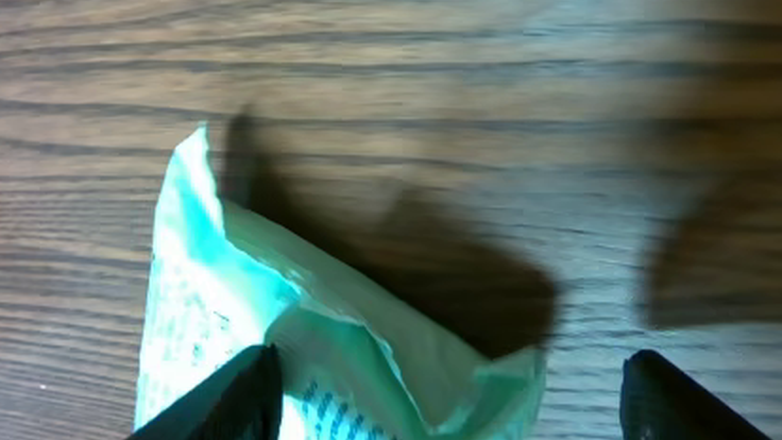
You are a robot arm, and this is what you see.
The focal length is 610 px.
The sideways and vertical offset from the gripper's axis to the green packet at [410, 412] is 0.7 cm to the left and 0.9 cm down.
